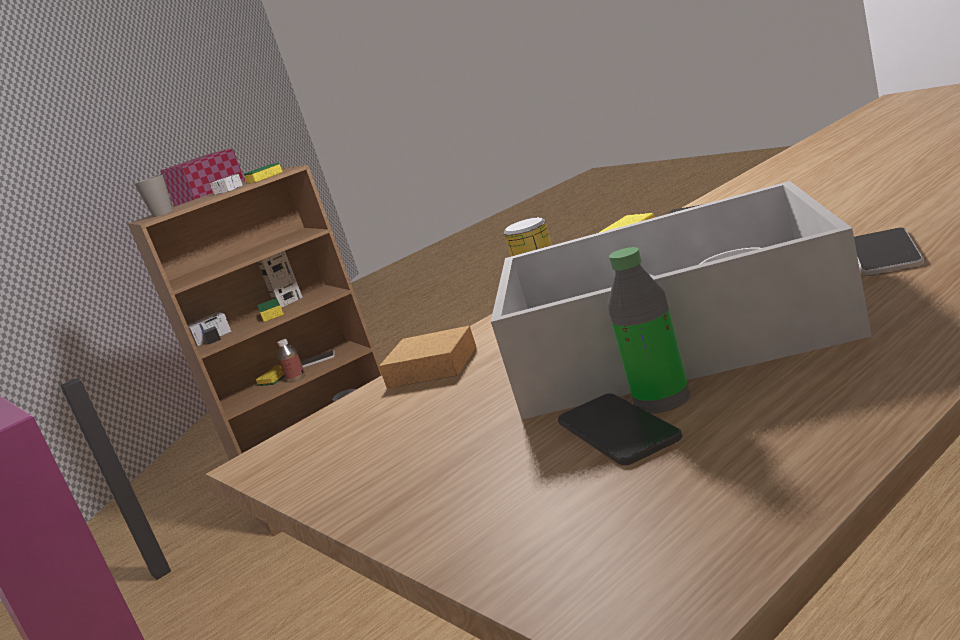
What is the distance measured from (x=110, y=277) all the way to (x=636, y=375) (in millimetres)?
3487

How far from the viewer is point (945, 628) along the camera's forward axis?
1697 millimetres

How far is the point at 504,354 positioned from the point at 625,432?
0.551 feet

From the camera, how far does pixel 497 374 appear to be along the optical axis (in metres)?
1.143

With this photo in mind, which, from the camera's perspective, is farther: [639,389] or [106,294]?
[106,294]

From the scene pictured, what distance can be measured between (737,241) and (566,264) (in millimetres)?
224

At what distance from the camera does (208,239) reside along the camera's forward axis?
9.538ft

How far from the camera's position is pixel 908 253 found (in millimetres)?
1088

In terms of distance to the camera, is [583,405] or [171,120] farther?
[171,120]

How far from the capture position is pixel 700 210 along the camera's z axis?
1.145 m

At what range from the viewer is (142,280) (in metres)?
4.087

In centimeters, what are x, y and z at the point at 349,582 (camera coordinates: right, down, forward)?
(-36.7, 73.8, 249.1)

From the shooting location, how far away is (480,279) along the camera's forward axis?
5.164m

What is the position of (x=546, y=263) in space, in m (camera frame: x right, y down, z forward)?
(0.089, -0.076, 1.187)

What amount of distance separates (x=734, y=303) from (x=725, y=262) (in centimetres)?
4.6

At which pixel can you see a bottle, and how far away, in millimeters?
[645,336], 879 millimeters

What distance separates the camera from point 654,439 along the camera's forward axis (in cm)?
83.9

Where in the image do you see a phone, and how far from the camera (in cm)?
(619, 429), 88.0 cm

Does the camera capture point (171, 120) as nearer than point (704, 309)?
No
